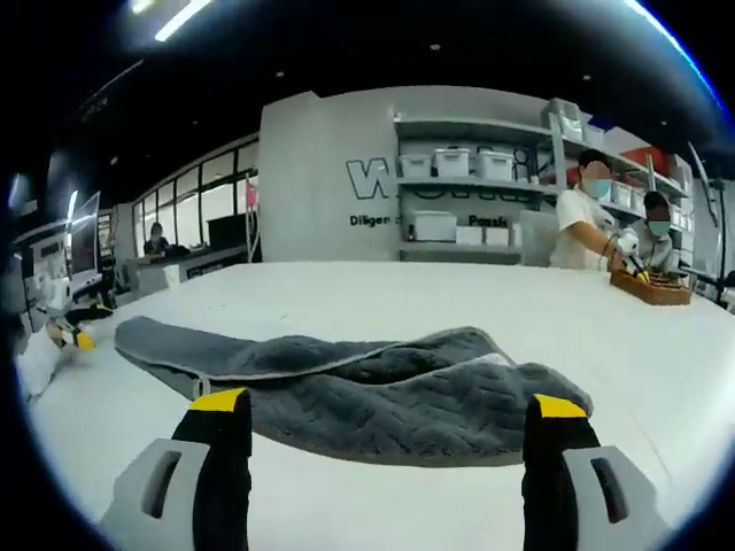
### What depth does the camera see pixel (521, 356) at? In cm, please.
Roughly 28.5 cm.

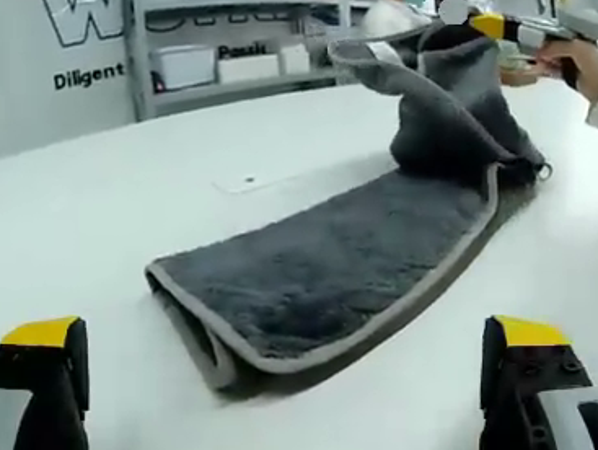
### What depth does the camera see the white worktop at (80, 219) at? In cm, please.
Roughly 31.8 cm.

